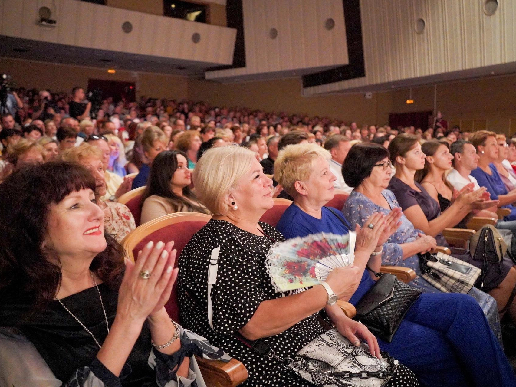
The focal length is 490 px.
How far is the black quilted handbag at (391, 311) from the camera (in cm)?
187.4
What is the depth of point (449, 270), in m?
2.346
